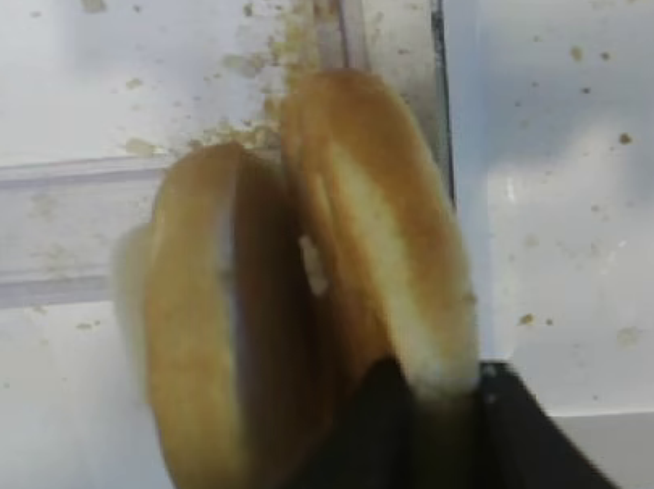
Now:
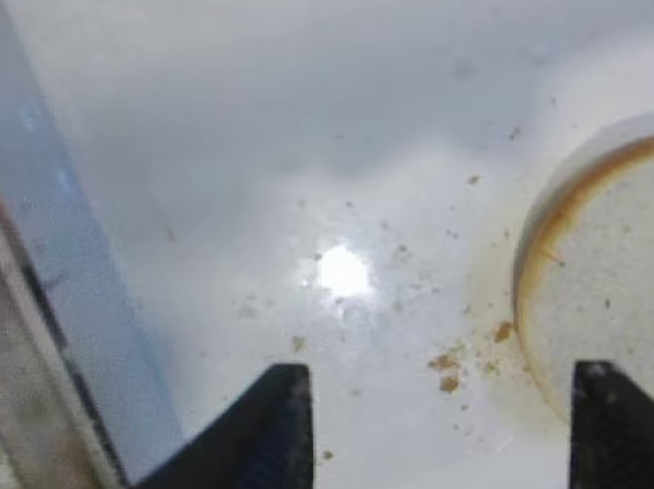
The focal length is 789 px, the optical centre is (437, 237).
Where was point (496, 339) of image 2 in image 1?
out of view
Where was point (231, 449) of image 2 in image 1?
on the gripper
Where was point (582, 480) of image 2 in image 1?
on the gripper
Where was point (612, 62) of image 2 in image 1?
out of view
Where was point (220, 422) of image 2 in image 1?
on the gripper
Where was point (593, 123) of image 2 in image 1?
out of view
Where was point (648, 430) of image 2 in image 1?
on the gripper
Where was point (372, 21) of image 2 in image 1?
out of view
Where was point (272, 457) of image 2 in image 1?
on the gripper
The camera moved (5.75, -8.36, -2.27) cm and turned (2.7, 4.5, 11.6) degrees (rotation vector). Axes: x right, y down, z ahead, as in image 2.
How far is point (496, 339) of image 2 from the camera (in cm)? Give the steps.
Same point in image 1: out of view, so can't triangulate
Depth: about 22.0 cm
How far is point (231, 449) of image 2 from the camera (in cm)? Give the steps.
Same point in image 1: it moves with the camera, so can't triangulate
Depth: about 8.9 cm
